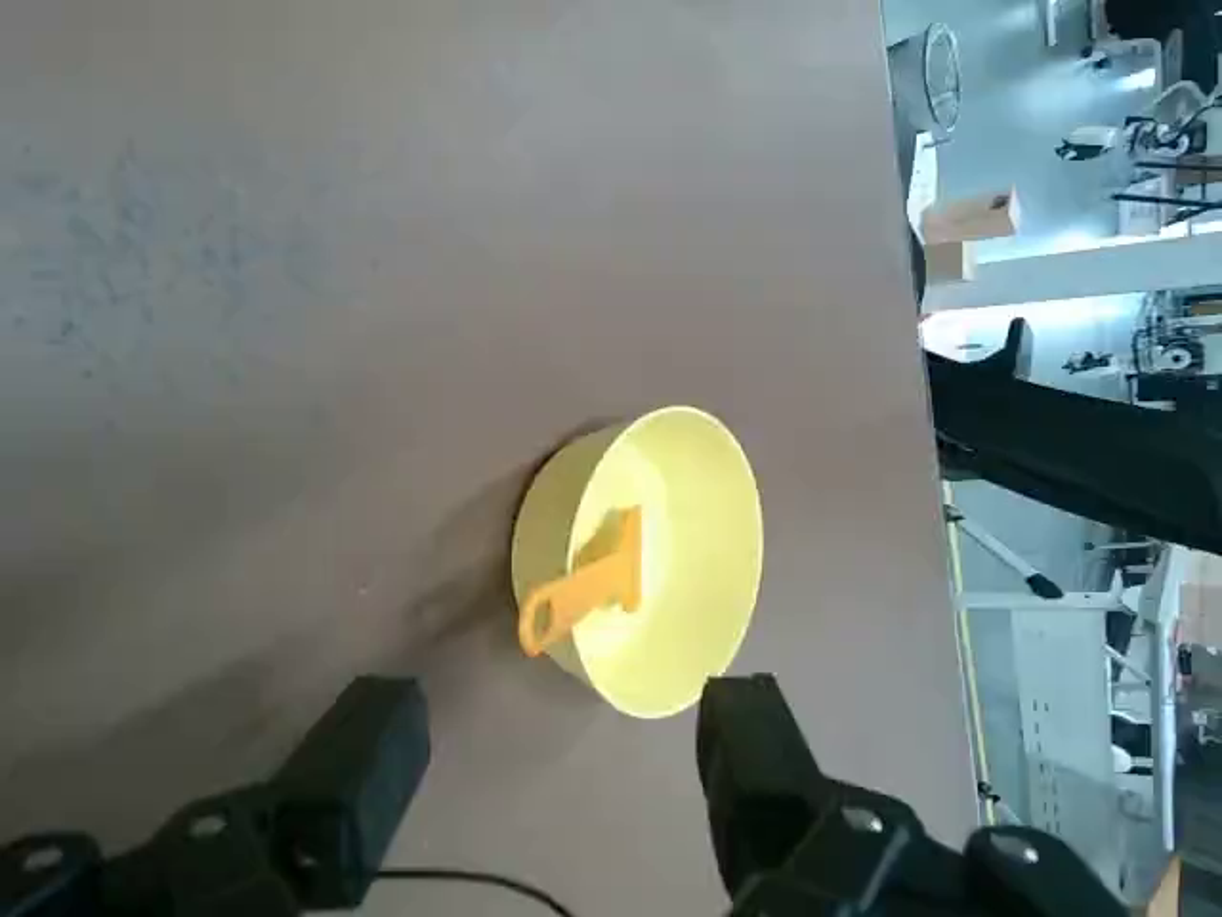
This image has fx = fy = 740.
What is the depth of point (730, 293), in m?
0.38
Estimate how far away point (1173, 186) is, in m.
4.25
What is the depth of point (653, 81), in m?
0.33
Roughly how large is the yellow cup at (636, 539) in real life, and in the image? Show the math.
True size ≈ 11.3 cm
Endpoints: (636, 419), (636, 715)
Apparent size = 715 - 419 = 296 px
